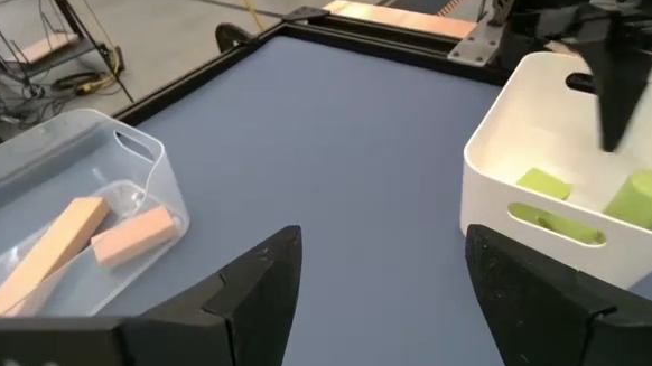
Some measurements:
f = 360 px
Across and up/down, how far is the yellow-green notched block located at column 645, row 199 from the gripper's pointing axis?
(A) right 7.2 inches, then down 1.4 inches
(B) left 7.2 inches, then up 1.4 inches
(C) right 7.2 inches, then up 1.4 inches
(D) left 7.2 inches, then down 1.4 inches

A

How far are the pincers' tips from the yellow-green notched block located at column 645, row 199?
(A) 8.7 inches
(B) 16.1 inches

A

